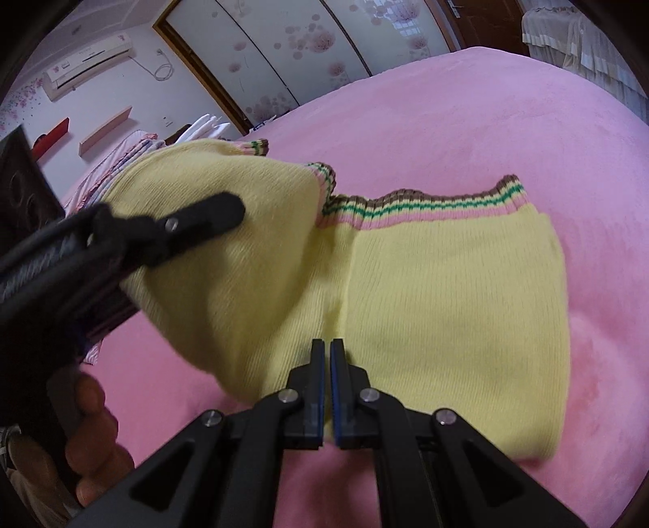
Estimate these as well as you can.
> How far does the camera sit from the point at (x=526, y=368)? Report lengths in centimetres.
Roughly 8.6 centimetres from the viewpoint.
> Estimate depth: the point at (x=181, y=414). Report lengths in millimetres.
That's 210 millimetres.
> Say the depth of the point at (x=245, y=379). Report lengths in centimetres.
That's 11.4 centimetres.
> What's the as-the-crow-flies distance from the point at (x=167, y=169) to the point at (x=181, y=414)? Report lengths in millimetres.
Straight line: 244 millimetres.
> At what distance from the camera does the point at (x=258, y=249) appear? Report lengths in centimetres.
11.8 centimetres or so.
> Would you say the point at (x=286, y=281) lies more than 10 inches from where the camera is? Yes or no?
No.
